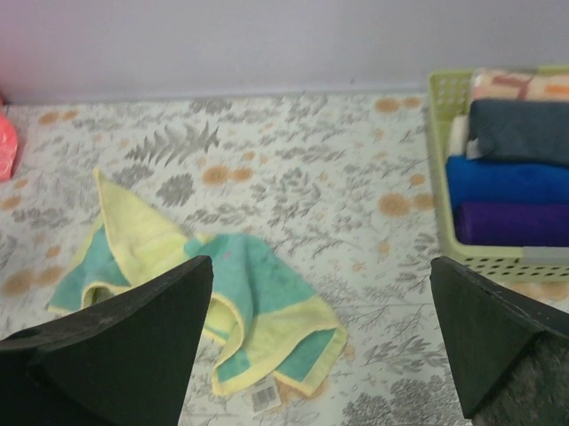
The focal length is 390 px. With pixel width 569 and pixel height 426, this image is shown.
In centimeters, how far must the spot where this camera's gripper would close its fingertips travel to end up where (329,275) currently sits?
31.0

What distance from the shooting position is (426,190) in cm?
49.7

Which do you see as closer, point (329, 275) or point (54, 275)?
point (329, 275)

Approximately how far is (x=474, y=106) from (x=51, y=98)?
0.765 meters

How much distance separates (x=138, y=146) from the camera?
65.7cm

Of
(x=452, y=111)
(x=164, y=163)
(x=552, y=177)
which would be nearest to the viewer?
(x=552, y=177)

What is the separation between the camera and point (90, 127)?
0.712m

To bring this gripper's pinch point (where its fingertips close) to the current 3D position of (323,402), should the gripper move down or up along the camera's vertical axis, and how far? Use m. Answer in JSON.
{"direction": "down", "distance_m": 0.166}

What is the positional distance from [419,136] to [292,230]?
240 millimetres

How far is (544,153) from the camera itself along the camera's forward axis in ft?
1.269

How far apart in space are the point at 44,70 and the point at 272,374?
2.277ft

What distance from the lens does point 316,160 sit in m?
0.567

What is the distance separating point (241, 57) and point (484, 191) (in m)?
0.449

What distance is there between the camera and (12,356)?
0.059 metres

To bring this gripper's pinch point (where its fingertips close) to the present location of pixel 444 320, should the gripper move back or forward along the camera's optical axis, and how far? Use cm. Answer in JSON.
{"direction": "back", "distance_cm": 2.2}

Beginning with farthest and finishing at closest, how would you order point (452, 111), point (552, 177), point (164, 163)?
point (164, 163)
point (452, 111)
point (552, 177)

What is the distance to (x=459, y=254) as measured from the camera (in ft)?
1.157

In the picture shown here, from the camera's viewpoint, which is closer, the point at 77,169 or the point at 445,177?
the point at 445,177

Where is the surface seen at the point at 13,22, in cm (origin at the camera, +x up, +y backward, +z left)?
(31.2, -67.6, 43.9)

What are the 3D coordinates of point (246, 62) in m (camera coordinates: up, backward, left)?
(0.254, -0.661, 0.062)

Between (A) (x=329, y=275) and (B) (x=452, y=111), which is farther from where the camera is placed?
(B) (x=452, y=111)

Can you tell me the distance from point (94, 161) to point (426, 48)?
0.561 metres

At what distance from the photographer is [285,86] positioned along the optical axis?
67.8 cm

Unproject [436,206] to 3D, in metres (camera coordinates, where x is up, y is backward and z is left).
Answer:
(0.009, -0.471, -0.193)

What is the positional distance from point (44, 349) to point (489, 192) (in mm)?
437

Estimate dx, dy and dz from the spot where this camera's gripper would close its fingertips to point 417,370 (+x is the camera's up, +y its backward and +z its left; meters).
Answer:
(-0.138, -0.221, -0.118)

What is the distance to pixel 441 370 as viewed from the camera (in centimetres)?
36.4
